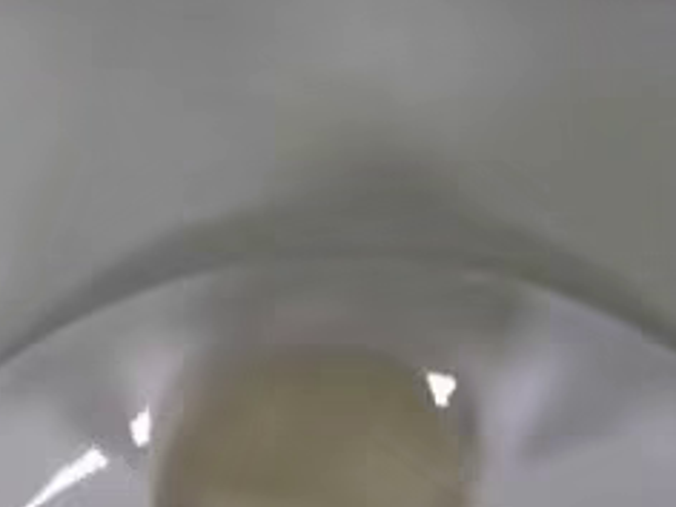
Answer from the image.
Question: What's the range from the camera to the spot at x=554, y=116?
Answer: 0.29 m

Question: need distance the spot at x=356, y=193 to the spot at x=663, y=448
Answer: 0.11 m

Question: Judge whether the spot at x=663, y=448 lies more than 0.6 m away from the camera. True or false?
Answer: false

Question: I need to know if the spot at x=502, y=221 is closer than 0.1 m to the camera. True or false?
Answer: false

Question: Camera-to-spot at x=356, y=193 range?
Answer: 0.28 m

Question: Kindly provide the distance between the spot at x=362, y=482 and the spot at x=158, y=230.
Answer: 0.10 m

